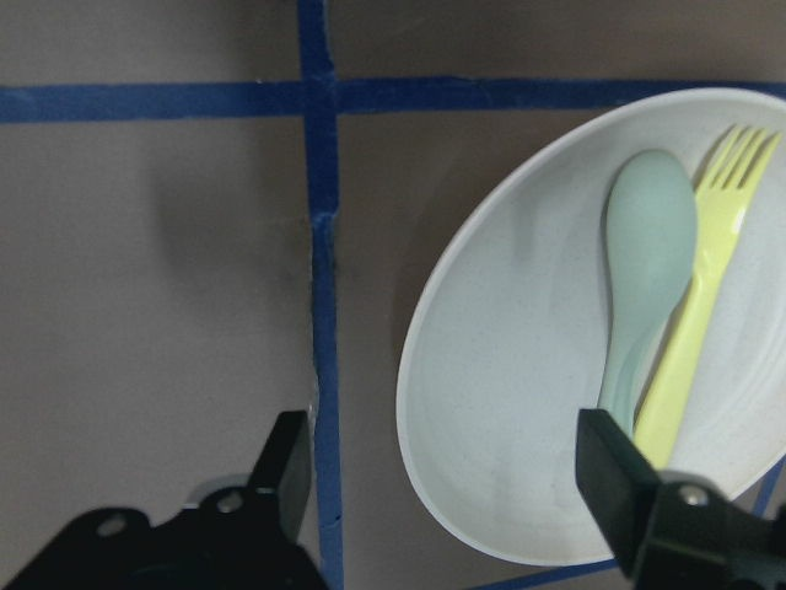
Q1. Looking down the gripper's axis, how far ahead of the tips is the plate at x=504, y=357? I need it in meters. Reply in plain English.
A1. Close to 0.070 meters.

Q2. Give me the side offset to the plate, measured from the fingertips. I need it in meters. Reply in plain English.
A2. 0.027 meters to the right or so.

